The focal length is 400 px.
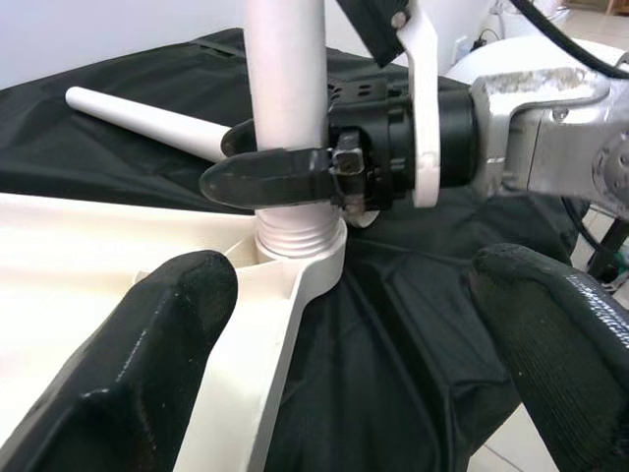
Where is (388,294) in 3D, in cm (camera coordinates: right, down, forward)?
(3.7, 3.0, 20.6)

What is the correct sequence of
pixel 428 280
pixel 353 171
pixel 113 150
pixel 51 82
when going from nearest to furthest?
pixel 353 171 → pixel 428 280 → pixel 113 150 → pixel 51 82

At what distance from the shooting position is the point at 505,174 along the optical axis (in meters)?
0.178

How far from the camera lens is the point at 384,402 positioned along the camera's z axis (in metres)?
0.165

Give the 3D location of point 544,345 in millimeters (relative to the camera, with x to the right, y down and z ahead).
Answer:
(42, 20, 72)

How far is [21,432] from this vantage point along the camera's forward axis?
0.177 feet

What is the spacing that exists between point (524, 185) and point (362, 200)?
0.075 metres

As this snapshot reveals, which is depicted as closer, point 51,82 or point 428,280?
point 428,280

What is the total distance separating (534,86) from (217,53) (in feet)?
1.346

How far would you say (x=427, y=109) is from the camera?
16.1 cm

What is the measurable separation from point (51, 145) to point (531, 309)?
334mm

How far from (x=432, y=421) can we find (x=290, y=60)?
157 millimetres

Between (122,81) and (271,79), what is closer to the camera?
(271,79)

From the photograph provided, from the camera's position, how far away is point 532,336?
0.249 feet

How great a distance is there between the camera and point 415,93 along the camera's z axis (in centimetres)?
16.1

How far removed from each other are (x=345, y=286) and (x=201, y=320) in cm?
13.8

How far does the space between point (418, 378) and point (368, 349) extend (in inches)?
1.01

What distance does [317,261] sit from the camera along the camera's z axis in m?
0.192

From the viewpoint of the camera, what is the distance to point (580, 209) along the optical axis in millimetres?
255

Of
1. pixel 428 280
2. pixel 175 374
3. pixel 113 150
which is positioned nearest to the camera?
pixel 175 374

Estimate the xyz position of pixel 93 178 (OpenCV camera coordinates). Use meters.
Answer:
(-0.150, -0.039, 0.259)

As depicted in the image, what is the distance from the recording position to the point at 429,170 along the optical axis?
16.5cm
